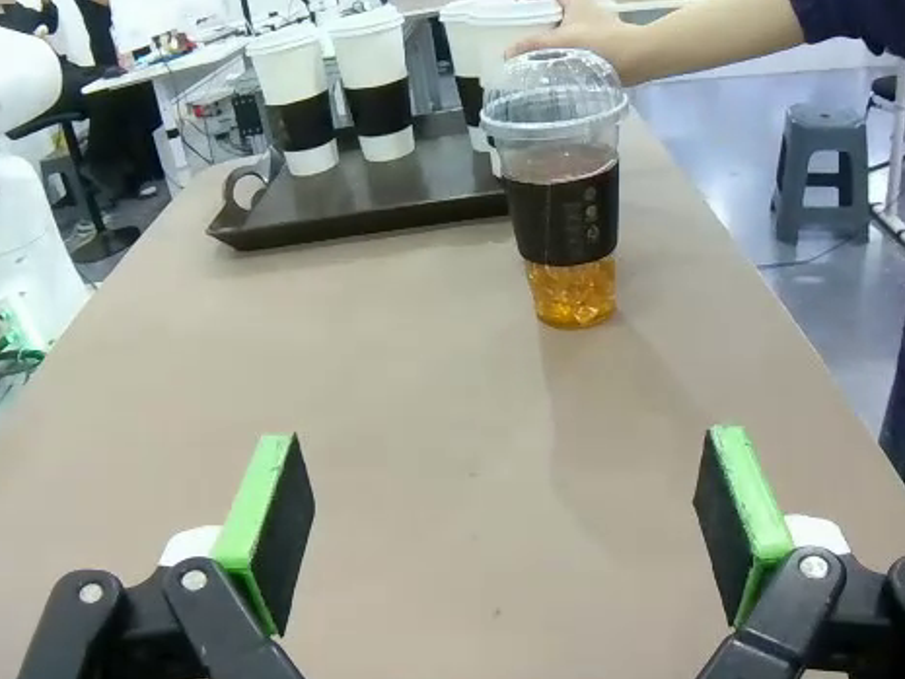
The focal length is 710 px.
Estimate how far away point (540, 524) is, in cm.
32.4
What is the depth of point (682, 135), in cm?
337.9
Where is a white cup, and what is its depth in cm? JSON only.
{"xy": [285, 55], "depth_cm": 73.1}
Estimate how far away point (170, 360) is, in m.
0.491
